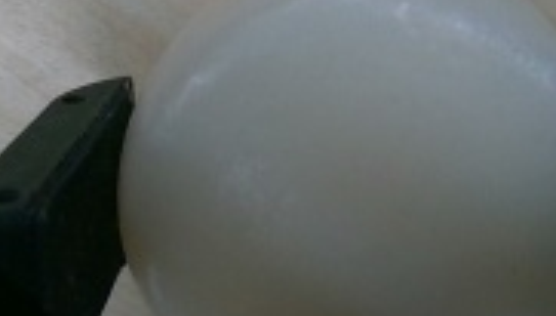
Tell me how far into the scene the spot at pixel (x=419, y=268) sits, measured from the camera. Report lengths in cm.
Roughly 8.2 cm.

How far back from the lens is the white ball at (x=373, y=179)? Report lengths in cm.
Roughly 7.8 cm.

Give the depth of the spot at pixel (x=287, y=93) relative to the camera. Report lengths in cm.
Roughly 7.6 cm.

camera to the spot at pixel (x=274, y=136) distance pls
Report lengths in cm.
Roughly 7.7 cm.

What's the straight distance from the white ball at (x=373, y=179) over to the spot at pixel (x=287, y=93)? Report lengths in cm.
Roughly 1.4 cm.

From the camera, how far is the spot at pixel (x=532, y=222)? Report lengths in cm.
Roughly 8.0 cm.

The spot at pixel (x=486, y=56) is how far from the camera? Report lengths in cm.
Roughly 7.4 cm.

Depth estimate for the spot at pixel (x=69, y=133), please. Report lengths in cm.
Roughly 7.9 cm.

